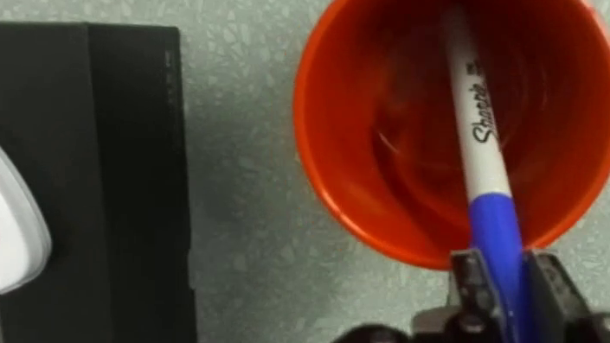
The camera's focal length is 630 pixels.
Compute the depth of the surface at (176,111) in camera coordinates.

Looks like 0.263 m.

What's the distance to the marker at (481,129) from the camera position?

The depth is 0.187 m.

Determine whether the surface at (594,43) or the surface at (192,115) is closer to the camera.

The nearer one is the surface at (594,43).

